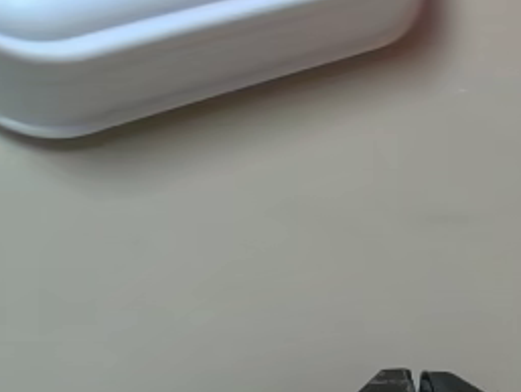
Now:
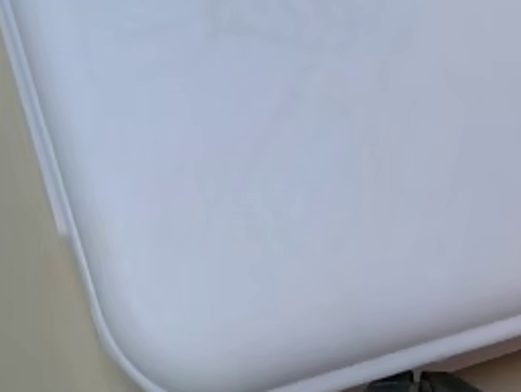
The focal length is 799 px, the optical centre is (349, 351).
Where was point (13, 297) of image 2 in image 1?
out of view
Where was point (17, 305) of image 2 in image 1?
out of view
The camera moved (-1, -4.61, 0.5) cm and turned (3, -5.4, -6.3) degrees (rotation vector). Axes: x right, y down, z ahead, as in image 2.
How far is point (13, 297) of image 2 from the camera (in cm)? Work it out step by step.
Match in image 1: out of view, so can't triangulate
Estimated depth ≈ 12.6 cm
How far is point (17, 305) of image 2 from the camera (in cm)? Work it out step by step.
Match in image 1: out of view, so can't triangulate
Estimated depth ≈ 12.6 cm
